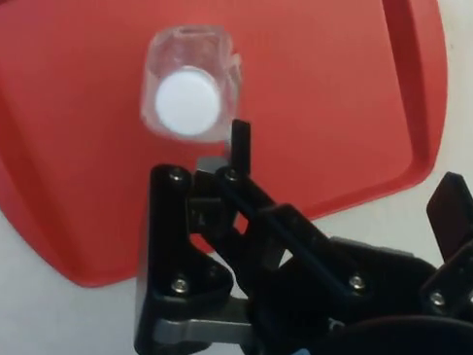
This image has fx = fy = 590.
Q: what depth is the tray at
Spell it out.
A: Fifty-two centimetres.
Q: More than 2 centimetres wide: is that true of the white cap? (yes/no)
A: Yes.
